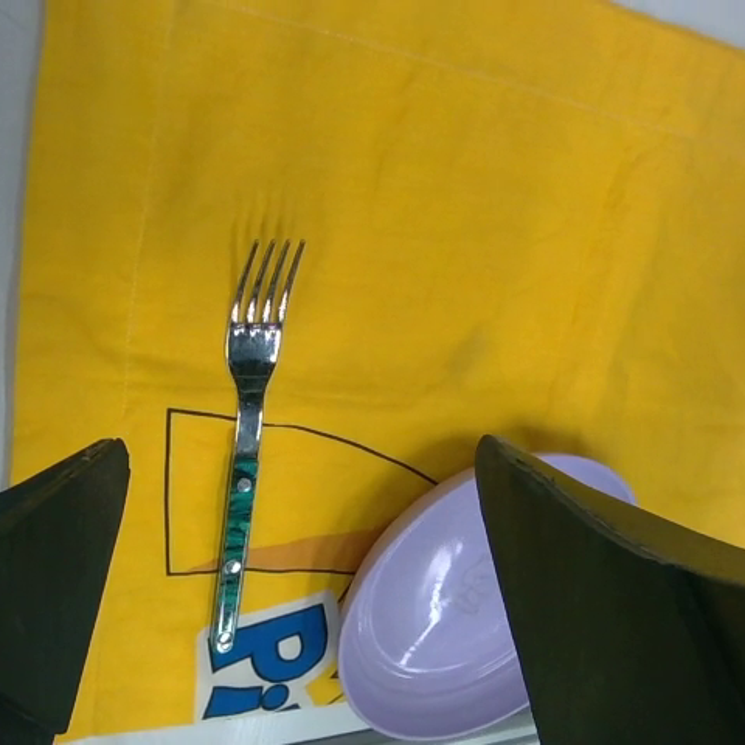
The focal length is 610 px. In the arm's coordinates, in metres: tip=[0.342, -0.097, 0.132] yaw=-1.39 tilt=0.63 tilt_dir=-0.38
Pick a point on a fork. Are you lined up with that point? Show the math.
Fork: pixel (250, 348)
Where the gripper would land if lowered vertically: (203, 331)
Gap right in the image ~ 0.020 m
Gap up in the image ~ -0.010 m
Image right, in the arm's axes = (cos(yaw), sin(yaw)) = (cos(-1.39), sin(-1.39)) = (0.180, -0.984)
Image up, in the arm's axes = (-sin(yaw), cos(yaw)) = (0.984, 0.180)
Move = gap right * image right + gap up * image up = 0.020 * (0.180, -0.984) + (-0.010) * (0.984, 0.180) = (-0.006, -0.021) m
Target = tip + move = (0.342, -0.097) + (-0.006, -0.021) = (0.336, -0.118) m
Length of the move = sqrt((-0.006)**2 + (-0.021)**2) = 0.022 m
Lined up (within 0.02 m)? 0.022 >= 0.02, so no
